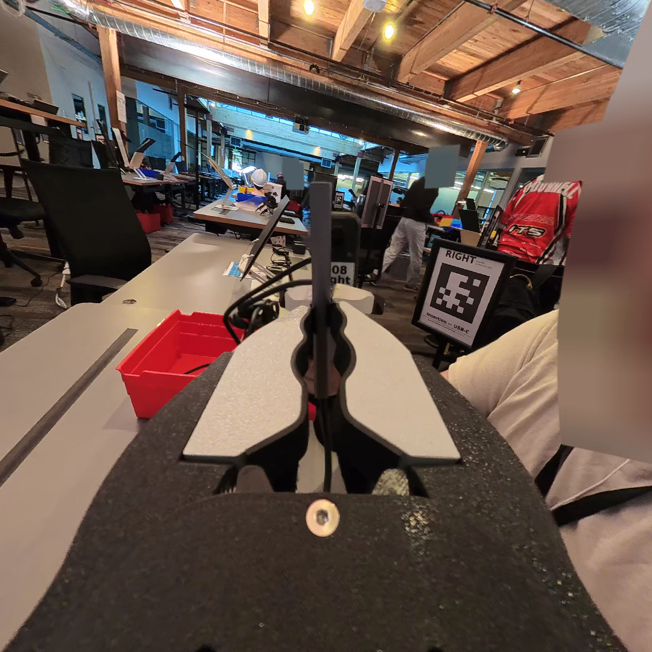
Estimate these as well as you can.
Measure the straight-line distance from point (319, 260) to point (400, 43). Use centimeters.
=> 635.3
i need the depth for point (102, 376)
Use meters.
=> 0.499
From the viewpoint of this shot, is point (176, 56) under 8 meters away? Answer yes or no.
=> yes
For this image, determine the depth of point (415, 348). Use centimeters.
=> 241.4
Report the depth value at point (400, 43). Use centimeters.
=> 441.4
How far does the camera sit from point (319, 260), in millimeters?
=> 120
